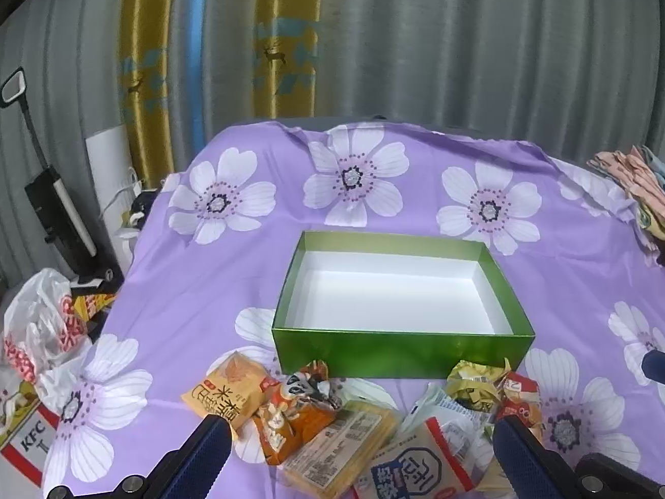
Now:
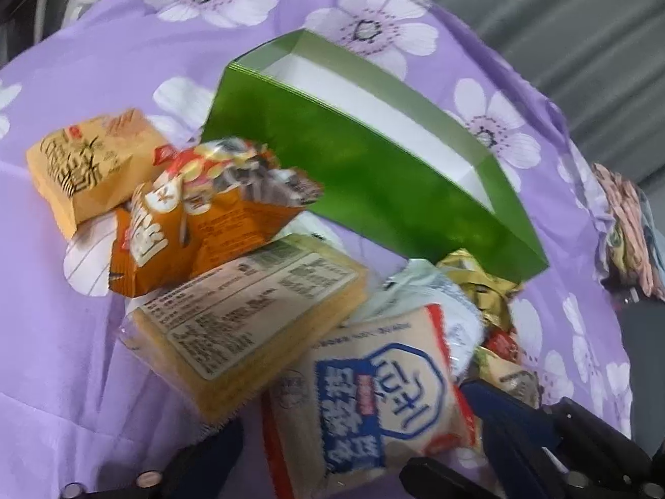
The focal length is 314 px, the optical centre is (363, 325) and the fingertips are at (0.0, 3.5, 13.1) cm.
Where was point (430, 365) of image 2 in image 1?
[431, 454]
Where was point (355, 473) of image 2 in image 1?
out of view
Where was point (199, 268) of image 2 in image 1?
[306, 439]
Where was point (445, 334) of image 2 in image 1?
[443, 432]
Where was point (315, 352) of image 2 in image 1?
[370, 463]
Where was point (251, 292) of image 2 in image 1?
[333, 445]
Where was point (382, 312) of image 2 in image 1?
[406, 430]
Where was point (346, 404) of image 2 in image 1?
[389, 484]
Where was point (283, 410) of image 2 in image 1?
[360, 493]
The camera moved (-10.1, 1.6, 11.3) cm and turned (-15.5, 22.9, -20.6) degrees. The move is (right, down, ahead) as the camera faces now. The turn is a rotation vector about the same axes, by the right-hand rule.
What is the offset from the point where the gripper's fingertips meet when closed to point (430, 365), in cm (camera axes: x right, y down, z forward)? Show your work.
Match in image 1: (431, 454)
Lens distortion: small
With the camera's turn undone = (431, 454) rotated by (15.5, -22.9, 20.6) degrees = (273, 357)
Disparity in x = 273 − 430 = -157 px
Pixels from centre = 273 − 363 = -90 px
Depth = (focal length × move right − pixels from centre × move ahead) / disparity = (314 × (-10.1) − (-90) × 11.3) / (-157) = (-3171.4 − (-1017)) / (-157) = -2154.4 / (-157) = 13.7 cm
Right of the camera = (x − centre x) × depth / focal length = (430 − 363) × 13.7 / 314 = 2.9 cm
Down from the camera = (y − centre y) × depth / focal length = (365 − 325) × 13.7 / 314 = 1.7 cm
From the fingertips = (right, down, depth) − fingertips = (2.9, 1.7, 13.7) − (0.0, 3.5, 13.1) = (2.9, -1.8, 0.6) cm
Between the fingers? maybe
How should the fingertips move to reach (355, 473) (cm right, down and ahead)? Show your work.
Match in image 1: out of view, so can't triangulate
Depth ≈ 11.3 cm
Right of the camera ≈ -0.3 cm
Down from the camera ≈ 5.8 cm
From the fingertips = (right, down, depth) − fingertips = (-0.3, 5.8, 11.3) − (0.0, 3.5, 13.1) = (-0.3, 2.3, -1.8) cm
Between the fingers? maybe
